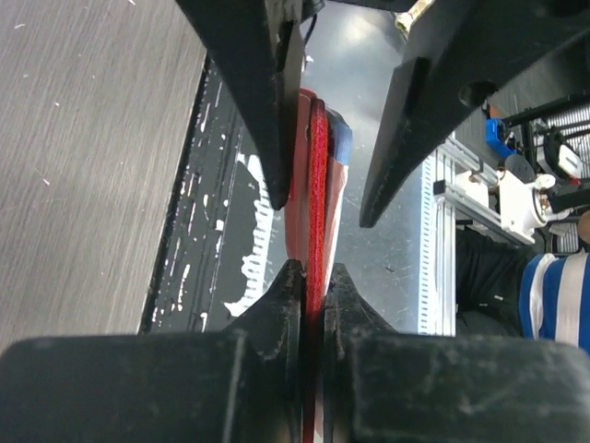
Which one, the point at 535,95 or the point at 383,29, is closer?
the point at 383,29

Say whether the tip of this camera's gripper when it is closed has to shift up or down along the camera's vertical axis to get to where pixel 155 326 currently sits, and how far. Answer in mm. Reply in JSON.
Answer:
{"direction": "down", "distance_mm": 89}

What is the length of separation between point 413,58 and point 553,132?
165.57 inches

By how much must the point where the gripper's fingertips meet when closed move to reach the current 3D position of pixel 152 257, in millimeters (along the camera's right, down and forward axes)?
(-156, 19, 280)

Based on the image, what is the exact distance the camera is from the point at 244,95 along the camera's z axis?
106 mm

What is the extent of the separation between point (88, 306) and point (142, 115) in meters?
0.210

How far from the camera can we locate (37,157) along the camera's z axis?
380 mm

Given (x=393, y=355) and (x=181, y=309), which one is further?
(x=181, y=309)

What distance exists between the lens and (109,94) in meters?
0.432

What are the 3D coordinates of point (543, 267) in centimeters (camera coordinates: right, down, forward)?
(63.2, 11.6, 97.1)

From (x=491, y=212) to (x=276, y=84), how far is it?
928 mm

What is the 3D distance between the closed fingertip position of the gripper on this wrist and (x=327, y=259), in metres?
0.038

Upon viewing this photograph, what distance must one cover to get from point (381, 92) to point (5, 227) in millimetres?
624

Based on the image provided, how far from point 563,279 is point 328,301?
3.318 feet

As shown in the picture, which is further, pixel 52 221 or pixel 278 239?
pixel 278 239

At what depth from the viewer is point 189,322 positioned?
0.440m

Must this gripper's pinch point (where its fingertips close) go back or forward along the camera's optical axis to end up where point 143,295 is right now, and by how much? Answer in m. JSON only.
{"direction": "forward", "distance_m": 0.267}

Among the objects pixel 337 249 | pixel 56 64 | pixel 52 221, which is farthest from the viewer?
pixel 337 249

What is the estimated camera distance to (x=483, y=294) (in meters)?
0.941

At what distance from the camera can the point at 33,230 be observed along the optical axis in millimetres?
368

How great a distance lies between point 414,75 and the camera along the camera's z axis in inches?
3.77

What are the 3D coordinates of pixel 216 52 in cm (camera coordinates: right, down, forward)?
(-1.8, -4.0, 9.4)

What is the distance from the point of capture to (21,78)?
383 millimetres

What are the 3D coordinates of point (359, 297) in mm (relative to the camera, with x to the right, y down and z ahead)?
(17, 20, 105)

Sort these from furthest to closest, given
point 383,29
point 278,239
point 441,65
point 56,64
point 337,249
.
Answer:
point 383,29 > point 337,249 > point 278,239 > point 56,64 > point 441,65

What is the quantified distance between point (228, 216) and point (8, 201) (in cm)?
21.5

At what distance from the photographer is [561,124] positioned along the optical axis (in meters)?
3.528
